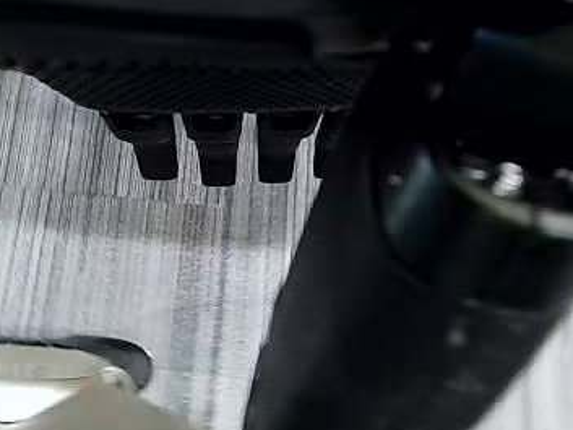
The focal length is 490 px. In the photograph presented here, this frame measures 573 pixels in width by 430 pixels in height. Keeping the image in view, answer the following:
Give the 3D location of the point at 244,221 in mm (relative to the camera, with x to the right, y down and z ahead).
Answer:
(-54, 11, 647)

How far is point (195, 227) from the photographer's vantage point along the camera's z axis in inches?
24.89

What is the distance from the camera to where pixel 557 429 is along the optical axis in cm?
63.5

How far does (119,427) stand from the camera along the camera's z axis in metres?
0.13

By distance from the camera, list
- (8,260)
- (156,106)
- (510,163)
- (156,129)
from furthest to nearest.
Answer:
(8,260) → (156,129) → (156,106) → (510,163)

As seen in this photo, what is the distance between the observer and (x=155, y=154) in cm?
14.0

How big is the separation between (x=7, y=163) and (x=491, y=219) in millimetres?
688

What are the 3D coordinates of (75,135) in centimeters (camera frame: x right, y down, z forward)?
(-27.9, -10.4, 64.3)

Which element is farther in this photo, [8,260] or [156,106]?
[8,260]

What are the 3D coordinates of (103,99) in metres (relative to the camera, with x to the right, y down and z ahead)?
(-0.029, -0.018, 0.078)

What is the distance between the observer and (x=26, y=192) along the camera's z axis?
1.998 feet

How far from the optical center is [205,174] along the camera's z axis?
0.530 feet

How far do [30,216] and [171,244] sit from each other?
0.595 ft

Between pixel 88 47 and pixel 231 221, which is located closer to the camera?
pixel 88 47

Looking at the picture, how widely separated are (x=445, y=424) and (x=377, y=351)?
0.047ft

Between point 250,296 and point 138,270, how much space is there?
0.15 meters

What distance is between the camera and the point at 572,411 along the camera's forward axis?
646mm

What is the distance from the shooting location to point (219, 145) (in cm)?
14.2

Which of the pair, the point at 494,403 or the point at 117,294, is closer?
the point at 494,403

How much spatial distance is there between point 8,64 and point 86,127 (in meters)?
0.64

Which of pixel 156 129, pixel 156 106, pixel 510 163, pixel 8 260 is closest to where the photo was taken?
pixel 510 163

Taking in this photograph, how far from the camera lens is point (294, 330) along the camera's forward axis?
6.4 centimetres

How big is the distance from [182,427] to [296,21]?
129mm
